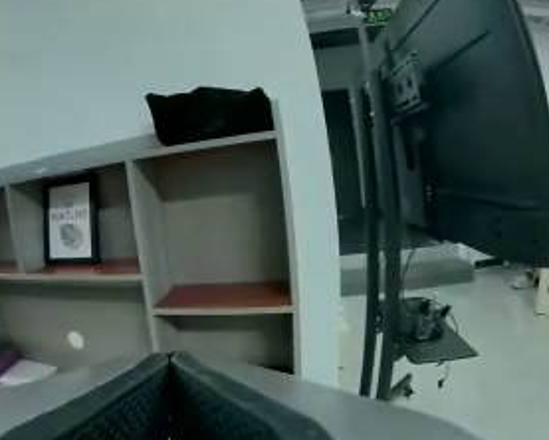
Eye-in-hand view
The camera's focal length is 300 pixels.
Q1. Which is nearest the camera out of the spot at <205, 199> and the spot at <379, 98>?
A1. spot at <205, 199>

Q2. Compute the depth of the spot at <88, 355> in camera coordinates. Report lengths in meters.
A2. 0.661

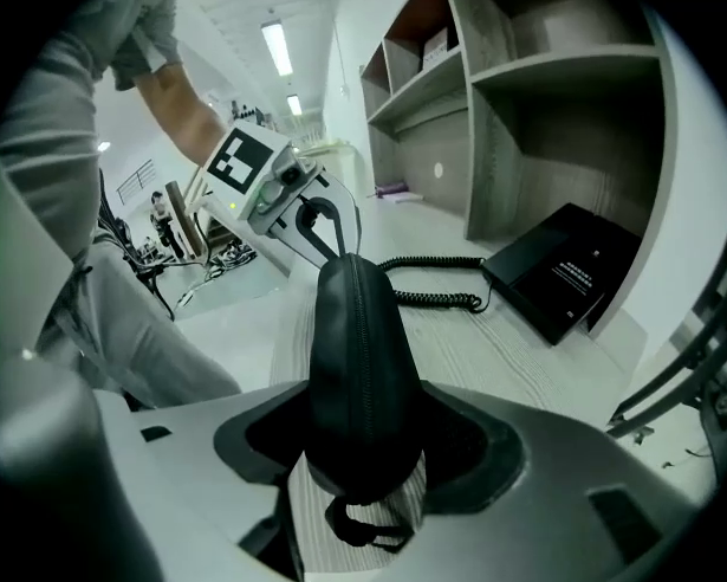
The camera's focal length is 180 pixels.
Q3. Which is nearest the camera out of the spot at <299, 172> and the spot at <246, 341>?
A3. spot at <299, 172>

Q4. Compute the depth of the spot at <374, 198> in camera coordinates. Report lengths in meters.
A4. 0.767

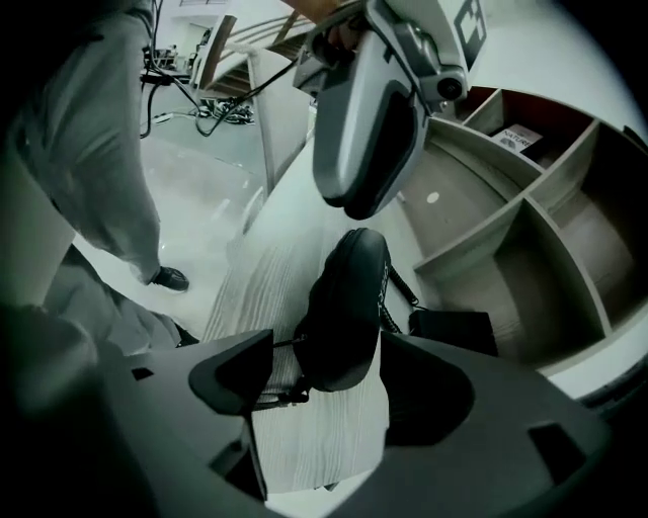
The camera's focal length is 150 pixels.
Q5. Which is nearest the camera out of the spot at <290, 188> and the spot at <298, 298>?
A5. spot at <298, 298>

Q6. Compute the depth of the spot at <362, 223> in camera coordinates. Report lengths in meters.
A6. 0.302

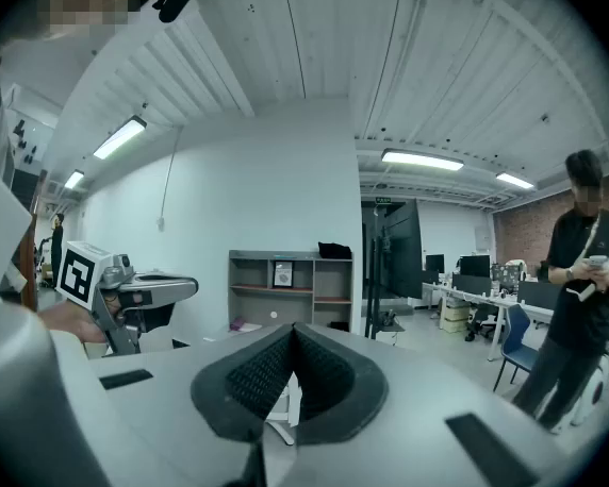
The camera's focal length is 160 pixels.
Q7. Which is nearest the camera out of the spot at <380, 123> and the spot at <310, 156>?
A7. spot at <310, 156>

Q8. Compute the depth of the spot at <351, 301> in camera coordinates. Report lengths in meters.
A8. 1.018

